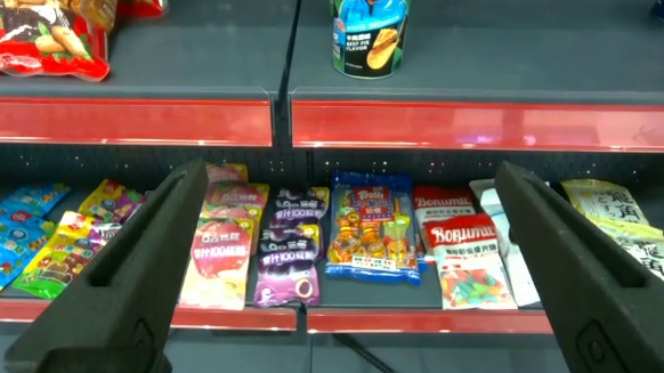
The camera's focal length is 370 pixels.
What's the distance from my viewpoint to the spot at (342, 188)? 734 millimeters, roughly.
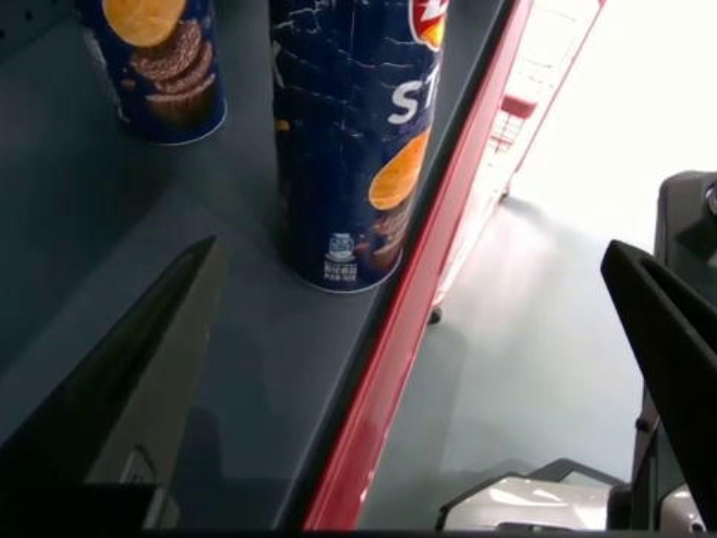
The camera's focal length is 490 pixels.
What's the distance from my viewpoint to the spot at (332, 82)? 163 millimeters, roughly.
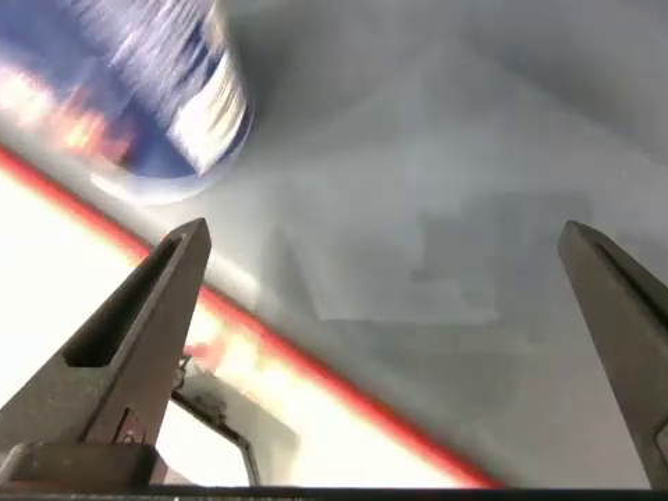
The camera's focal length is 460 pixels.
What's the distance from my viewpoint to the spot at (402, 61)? 191 millimeters, roughly.
